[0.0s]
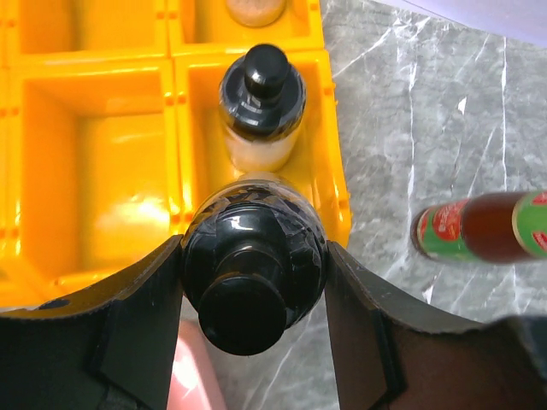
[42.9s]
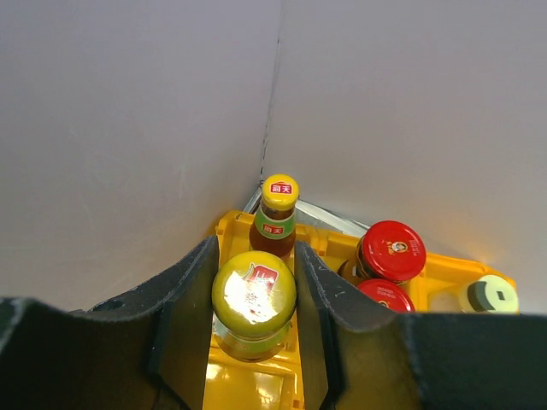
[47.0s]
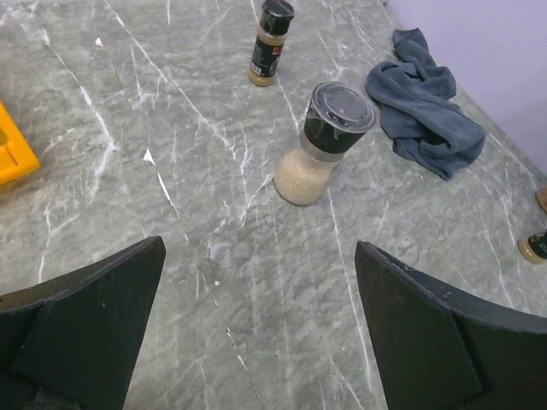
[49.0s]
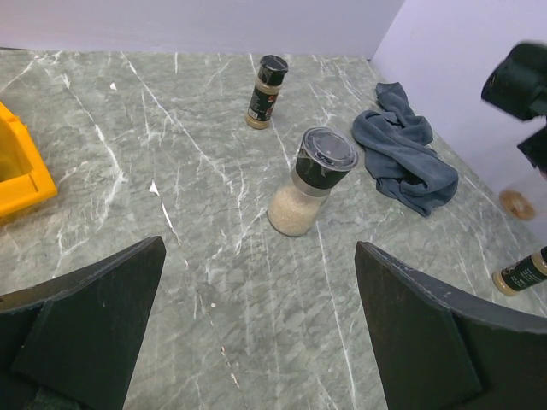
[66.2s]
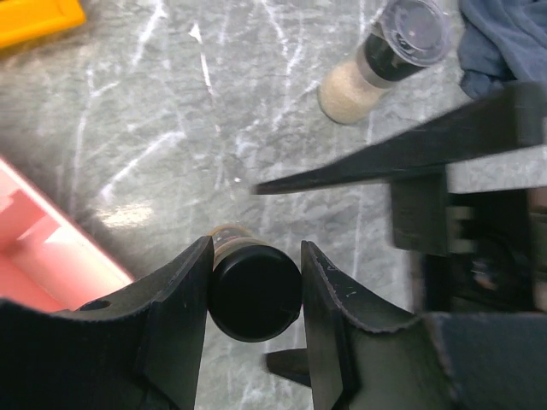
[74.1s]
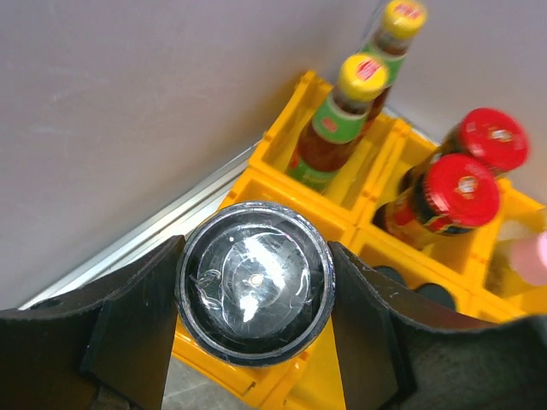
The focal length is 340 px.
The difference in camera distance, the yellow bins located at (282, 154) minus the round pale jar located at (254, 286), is 28.3 cm.
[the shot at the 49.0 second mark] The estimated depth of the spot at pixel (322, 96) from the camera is 65.3 cm.
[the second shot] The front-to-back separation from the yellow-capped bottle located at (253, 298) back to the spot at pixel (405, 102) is 19.1 cm.
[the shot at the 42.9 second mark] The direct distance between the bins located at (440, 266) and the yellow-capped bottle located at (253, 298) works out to 40.2 cm.
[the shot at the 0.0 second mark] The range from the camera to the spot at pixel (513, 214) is 20.3 cm.
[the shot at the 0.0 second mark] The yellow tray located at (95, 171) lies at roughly 31.5 cm from the camera.
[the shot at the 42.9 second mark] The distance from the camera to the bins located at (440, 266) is 44.4 cm.
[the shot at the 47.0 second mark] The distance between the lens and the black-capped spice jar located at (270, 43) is 42.1 cm.
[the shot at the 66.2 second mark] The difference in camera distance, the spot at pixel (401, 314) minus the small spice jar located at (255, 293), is -5.9 cm.
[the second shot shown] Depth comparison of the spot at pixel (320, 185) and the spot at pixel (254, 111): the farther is the spot at pixel (320, 185).
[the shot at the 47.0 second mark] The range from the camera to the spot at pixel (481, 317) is 6.8 cm.
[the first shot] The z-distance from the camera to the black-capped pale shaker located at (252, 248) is 11.3 cm.
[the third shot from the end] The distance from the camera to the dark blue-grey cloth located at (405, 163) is 51.1 cm.
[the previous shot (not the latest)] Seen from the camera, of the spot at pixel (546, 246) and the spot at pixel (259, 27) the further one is the spot at pixel (259, 27).
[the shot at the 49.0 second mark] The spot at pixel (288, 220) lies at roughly 40.1 cm from the camera.
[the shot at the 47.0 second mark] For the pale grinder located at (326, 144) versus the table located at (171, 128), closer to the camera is the pale grinder.
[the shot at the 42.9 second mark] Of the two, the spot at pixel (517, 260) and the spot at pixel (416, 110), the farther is the spot at pixel (517, 260).
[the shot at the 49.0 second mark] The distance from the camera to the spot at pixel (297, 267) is 40.1 cm.
